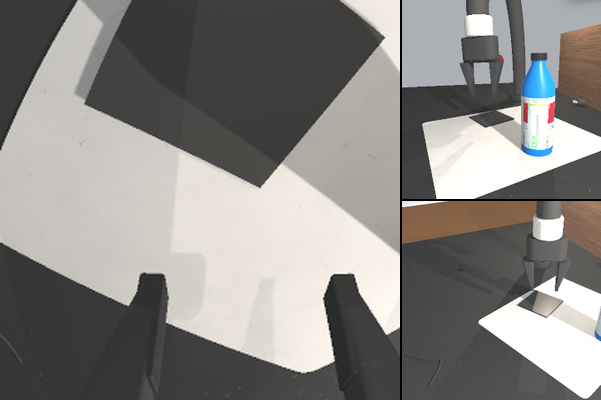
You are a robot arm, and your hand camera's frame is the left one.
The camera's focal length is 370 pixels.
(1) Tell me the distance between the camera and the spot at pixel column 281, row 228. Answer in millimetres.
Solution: 223 millimeters
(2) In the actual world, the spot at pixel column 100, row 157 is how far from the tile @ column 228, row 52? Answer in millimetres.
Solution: 88 millimeters
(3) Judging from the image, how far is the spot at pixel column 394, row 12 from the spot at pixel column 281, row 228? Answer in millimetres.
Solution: 139 millimeters
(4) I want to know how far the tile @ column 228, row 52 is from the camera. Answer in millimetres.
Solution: 151 millimeters
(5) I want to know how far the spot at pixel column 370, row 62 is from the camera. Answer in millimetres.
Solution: 153 millimeters
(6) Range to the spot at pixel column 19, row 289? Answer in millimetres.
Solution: 280 millimeters
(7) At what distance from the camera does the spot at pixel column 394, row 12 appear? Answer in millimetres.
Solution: 136 millimeters
